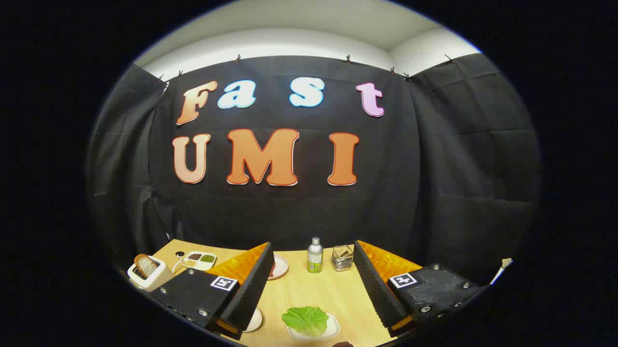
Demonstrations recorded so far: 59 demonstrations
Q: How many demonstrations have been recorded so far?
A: So far, 59 demonstrations have been recorded.
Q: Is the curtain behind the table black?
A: Yes, the curtain behind the table is black.
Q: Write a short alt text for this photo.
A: A fisheye view past two gripper fingers shows a table with food and dishes in front of a black curtain with large colorful letters.
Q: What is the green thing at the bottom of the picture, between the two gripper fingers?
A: A leaf of lettuce
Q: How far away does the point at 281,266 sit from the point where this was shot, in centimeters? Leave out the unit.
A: 57.9
